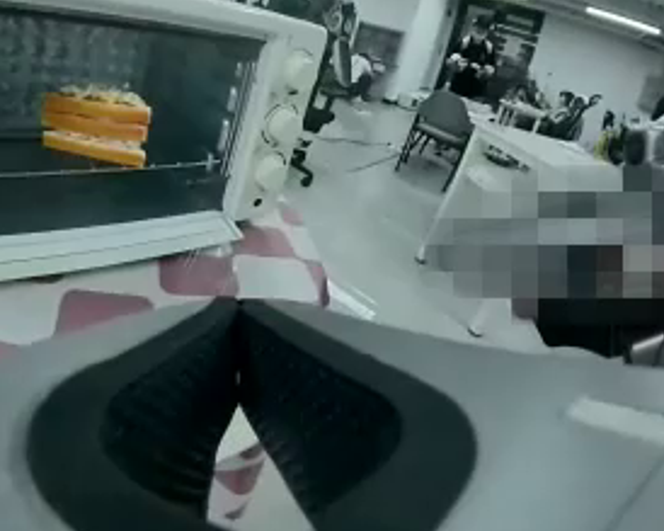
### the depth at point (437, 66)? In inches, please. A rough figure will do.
roughly 192 in

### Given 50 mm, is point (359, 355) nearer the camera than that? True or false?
false

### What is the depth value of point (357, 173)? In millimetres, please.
roughly 2843 mm

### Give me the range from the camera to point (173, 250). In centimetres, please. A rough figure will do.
roughly 36 cm

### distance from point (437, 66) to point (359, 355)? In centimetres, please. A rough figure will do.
roughly 576 cm

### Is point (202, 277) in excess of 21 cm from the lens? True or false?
true

